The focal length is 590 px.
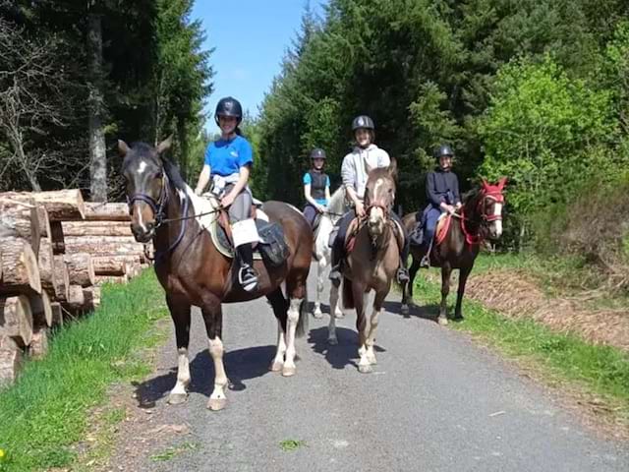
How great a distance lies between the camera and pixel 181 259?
5.73 metres

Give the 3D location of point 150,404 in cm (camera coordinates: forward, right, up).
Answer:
(588, -164, -169)

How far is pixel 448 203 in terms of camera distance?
10.6 metres

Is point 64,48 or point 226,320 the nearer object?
point 226,320

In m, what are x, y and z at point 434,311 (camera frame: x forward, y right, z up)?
(10.82, 2.22, -1.38)

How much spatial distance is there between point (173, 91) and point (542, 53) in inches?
735

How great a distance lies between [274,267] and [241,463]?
2.53 m

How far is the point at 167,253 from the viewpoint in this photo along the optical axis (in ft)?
18.7

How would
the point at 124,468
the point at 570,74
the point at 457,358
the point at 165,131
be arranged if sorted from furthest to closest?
the point at 165,131 → the point at 570,74 → the point at 457,358 → the point at 124,468

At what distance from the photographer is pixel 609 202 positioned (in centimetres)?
1099

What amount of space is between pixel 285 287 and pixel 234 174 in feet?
6.18

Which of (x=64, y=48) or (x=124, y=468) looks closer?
(x=124, y=468)

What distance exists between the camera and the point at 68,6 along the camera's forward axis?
19.3 m

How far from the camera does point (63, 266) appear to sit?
8312 millimetres

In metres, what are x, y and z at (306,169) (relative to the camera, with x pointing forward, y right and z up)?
(48.19, -0.69, 5.44)

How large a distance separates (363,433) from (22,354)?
167 inches

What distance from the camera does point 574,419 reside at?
5355 millimetres

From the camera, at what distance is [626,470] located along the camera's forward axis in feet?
14.2

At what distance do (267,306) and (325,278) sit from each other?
1854 mm

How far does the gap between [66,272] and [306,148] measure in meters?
37.7

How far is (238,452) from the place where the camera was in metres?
4.77

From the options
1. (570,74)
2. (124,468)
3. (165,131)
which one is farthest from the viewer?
(165,131)

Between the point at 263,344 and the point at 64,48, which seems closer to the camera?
the point at 263,344
